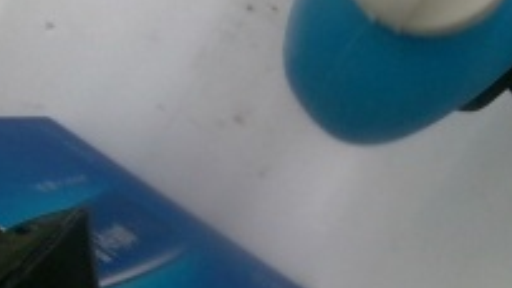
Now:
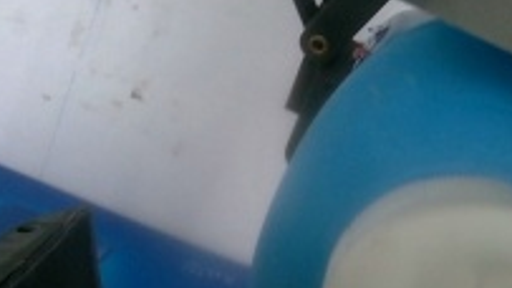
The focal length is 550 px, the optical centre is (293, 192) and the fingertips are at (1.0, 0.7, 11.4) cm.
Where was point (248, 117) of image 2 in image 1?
[328, 156]
